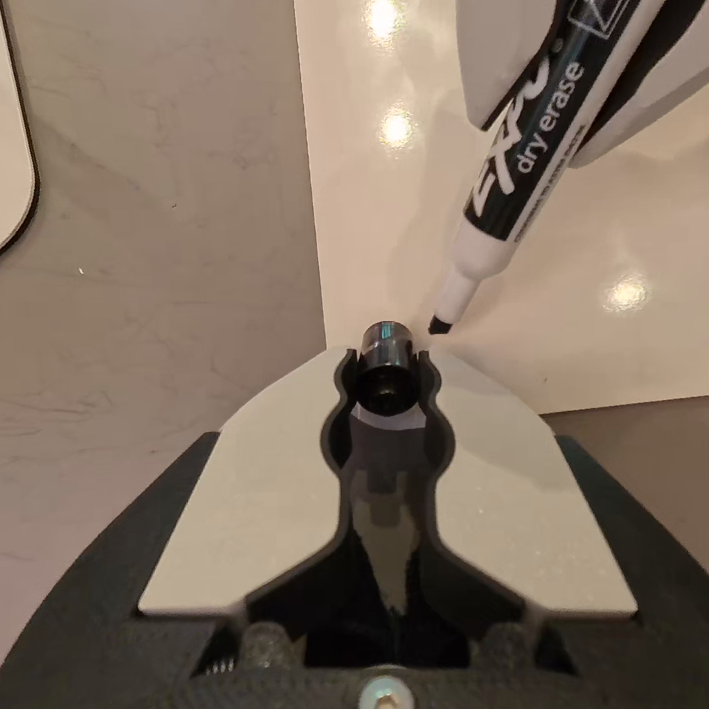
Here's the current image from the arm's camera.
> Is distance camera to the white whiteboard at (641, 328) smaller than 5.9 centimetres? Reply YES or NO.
NO.
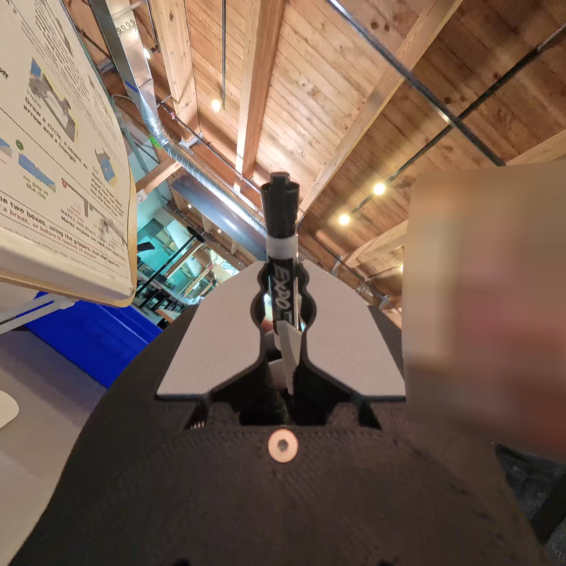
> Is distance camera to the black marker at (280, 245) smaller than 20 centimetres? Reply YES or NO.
YES.
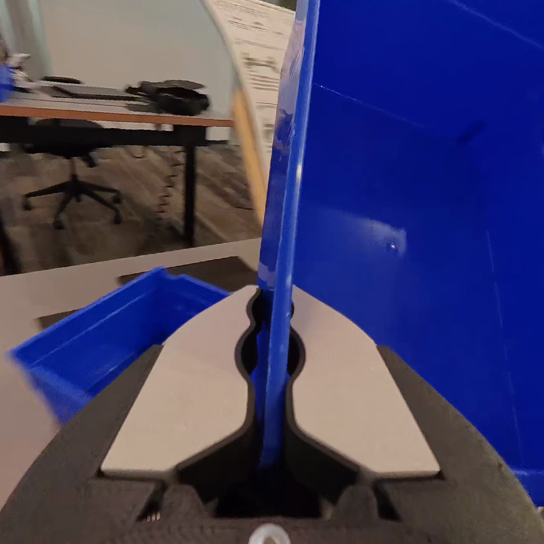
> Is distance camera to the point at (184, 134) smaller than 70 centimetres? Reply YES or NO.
NO.
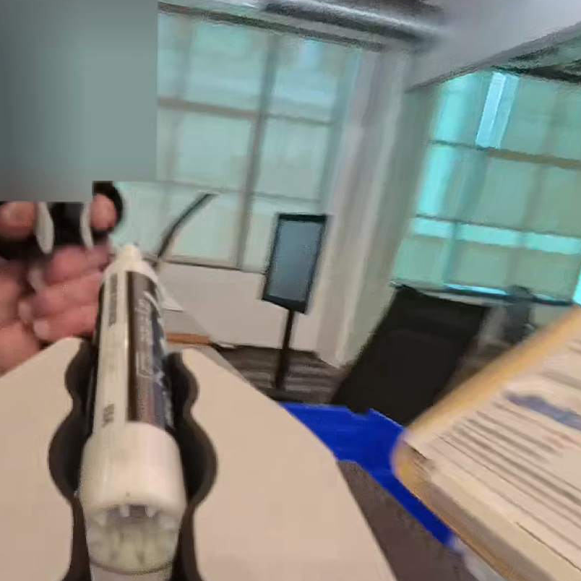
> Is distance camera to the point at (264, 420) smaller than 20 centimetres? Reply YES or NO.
YES.
